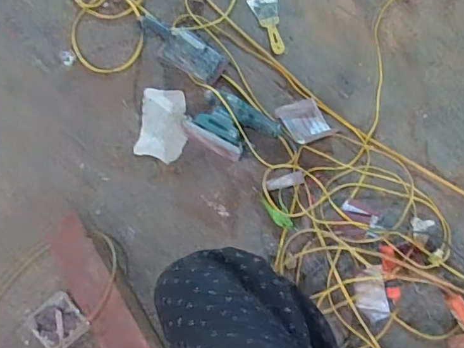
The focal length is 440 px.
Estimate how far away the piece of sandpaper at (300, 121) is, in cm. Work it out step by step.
Opposite edges: (291, 103), (316, 141)
True size ≈ 13.1 cm
Size in the image = √((316 - 291)² + (141 - 103)²) = 45 px
Depth = focal length · true size / size in the image = 440 · 13.1 / 45 = 128.1 cm
